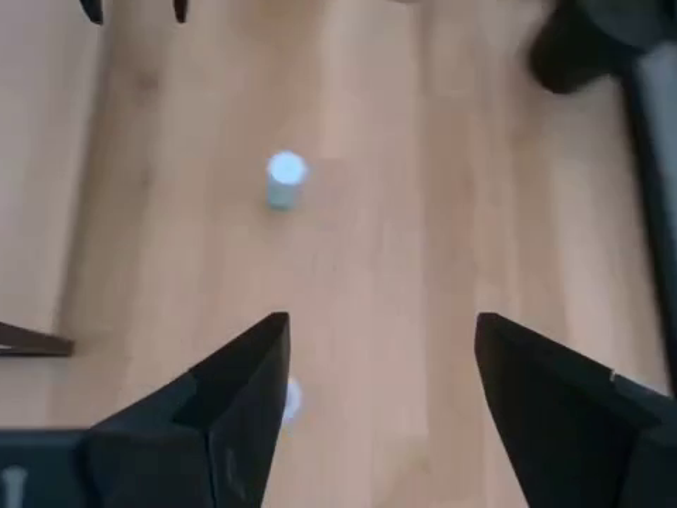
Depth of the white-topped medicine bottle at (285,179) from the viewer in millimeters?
From the viewpoint of this photo, the white-topped medicine bottle at (285,179) is 332 millimeters away.
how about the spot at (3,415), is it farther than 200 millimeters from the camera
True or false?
True
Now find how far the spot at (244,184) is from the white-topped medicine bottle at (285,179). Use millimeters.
Measured point to point, the white-topped medicine bottle at (285,179) and the spot at (244,184) are 72 millimeters apart.
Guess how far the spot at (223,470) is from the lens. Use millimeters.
Seen from the camera, the spot at (223,470) lies at a depth of 64 millimeters.
